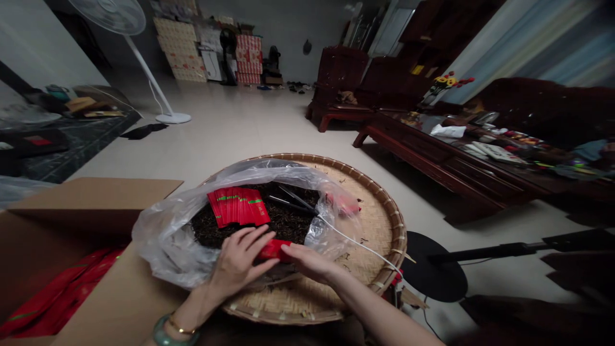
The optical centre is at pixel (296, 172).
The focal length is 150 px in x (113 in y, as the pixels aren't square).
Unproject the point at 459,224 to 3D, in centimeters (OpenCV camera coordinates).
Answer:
(117.5, 49.4, 107.9)

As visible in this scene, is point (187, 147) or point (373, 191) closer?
point (373, 191)

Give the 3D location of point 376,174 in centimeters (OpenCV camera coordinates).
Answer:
(76.5, 1.6, 143.4)

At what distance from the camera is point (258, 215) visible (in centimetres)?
41.3

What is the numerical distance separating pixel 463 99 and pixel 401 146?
1.97m

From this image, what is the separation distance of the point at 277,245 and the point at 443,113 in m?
3.37

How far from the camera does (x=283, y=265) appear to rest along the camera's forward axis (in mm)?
346

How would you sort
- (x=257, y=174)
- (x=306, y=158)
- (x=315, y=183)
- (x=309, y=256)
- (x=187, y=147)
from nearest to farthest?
(x=309, y=256) → (x=257, y=174) → (x=315, y=183) → (x=306, y=158) → (x=187, y=147)

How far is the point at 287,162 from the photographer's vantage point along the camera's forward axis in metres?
0.52

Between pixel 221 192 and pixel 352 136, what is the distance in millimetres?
1984

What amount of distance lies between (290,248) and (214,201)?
240 millimetres

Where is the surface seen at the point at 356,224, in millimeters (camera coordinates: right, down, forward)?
(166, 193, 418)

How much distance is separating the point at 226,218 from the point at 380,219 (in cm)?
50.0

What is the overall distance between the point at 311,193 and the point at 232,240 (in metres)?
0.27

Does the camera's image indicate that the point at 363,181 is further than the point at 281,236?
Yes

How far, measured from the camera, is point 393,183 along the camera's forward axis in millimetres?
1341

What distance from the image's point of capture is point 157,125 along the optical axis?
4.992 ft

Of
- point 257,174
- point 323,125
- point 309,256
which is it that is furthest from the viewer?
point 323,125

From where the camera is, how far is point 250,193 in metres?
0.44

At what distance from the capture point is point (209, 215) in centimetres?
38.3

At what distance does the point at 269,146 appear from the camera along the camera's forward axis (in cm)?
149.6

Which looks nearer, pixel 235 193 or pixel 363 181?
pixel 235 193

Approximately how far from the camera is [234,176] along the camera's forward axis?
1.244ft
